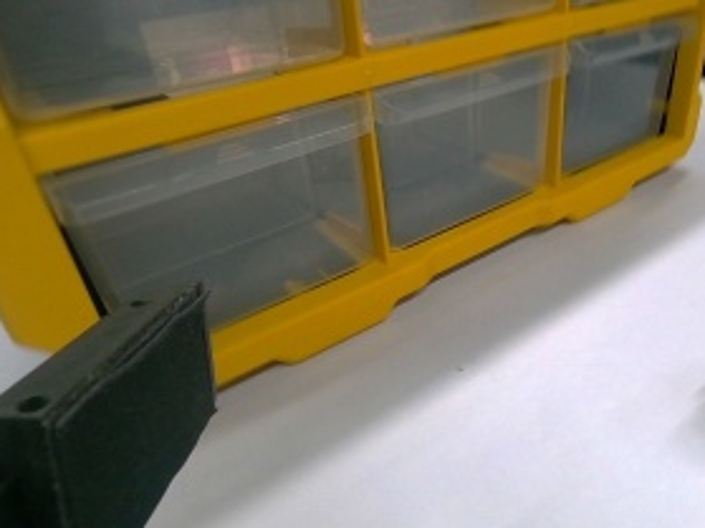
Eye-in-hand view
Question: Tell me the distance from the camera to the organizer at [317, 127].
[A] 83.4 centimeters
[B] 21.0 centimeters
[C] 166.1 centimeters
[D] 41.8 centimeters
Answer: [B] 21.0 centimeters

Question: Range to the surface at [400, 160]?
[A] 25.0 centimeters
[B] 130.5 centimeters
[C] 75.2 centimeters
[D] 43.3 centimeters
Answer: [A] 25.0 centimeters

Question: Please compute the straight-line distance between the organizer at [317, 127] and the surface at [195, 61].
[A] 4.7 centimeters
[B] 2.4 centimeters
Answer: [A] 4.7 centimeters

Question: Pick the nearer of the surface at [127, 481] and the surface at [274, 324].
[A] the surface at [127, 481]
[B] the surface at [274, 324]
Answer: [A] the surface at [127, 481]

Question: From the camera's viewpoint, is the surface at [195, 61] closer in than the surface at [301, 402]?
[A] Yes
[B] No
Answer: [A] Yes

